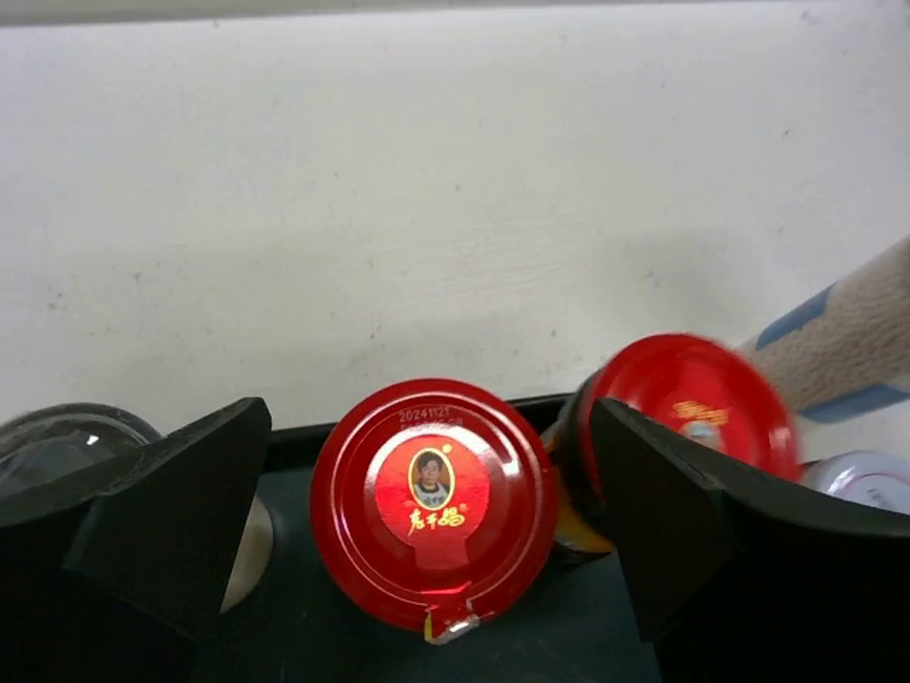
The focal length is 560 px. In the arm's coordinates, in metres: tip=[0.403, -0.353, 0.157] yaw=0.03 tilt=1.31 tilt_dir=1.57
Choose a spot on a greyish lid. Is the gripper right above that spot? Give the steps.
Greyish lid: pixel (56, 433)
Going straight down, the gripper lands at: (425, 416)
Gap right in the picture ≈ -0.096 m
Gap up in the picture ≈ -0.008 m
Picture right, in the arm's axes = (cos(yaw), sin(yaw)) = (cos(0.03), sin(0.03)) = (1.000, 0.030)
Picture up, in the arm's axes = (-sin(yaw), cos(yaw)) = (-0.030, 1.000)
Move = gap right × picture right + gap up × picture up = -0.096 × (1.000, 0.030) + (-0.008) × (-0.030, 1.000) = (-0.096, -0.011) m
New position = tip + move = (0.403, -0.353) + (-0.096, -0.011) = (0.307, -0.364) m
Distance to move = √((-0.096)² + (-0.011)²) = 0.097 m
Lined up (within 0.02 m)? 0.097 ≥ 0.02, so no
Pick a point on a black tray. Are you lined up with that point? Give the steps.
Black tray: pixel (306, 626)
Going straight down, the gripper lands at: (425, 416)
Gap right in the picture ≈ -0.038 m
Gap up in the picture ≈ -0.059 m
Picture right, in the arm's axes = (cos(yaw), sin(yaw)) = (cos(0.03), sin(0.03)) = (1.000, 0.030)
Picture up, in the arm's axes = (-sin(yaw), cos(yaw)) = (-0.030, 1.000)
Move = gap right × picture right + gap up × picture up = -0.038 × (1.000, 0.030) + (-0.059) × (-0.030, 1.000) = (-0.036, -0.060) m
New position = tip + move = (0.403, -0.353) + (-0.036, -0.060) = (0.367, -0.413) m
Distance to move = √((-0.036)² + (-0.060)²) = 0.070 m
Lined up (within 0.02 m)? 0.070 ≥ 0.02, so no
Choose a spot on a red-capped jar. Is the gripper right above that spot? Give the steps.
Red-capped jar: pixel (435, 500)
Going straight down, the gripper lands at: (425, 416)
Gap right in the picture ≈ 0.003 m
Gap up in the picture ≈ -0.023 m
Picture right, in the arm's axes = (cos(yaw), sin(yaw)) = (cos(0.03), sin(0.03)) = (1.000, 0.030)
Picture up, in the arm's axes = (-sin(yaw), cos(yaw)) = (-0.030, 1.000)
Move = gap right × picture right + gap up × picture up = 0.003 × (1.000, 0.030) + (-0.023) × (-0.030, 1.000) = (0.004, -0.023) m
New position = tip + move = (0.403, -0.353) + (0.004, -0.023) = (0.407, -0.376) m
Distance to move = √(0.004² + (-0.023)²) = 0.023 m
Lined up (within 0.02 m)? 0.023 ≥ 0.02, so no
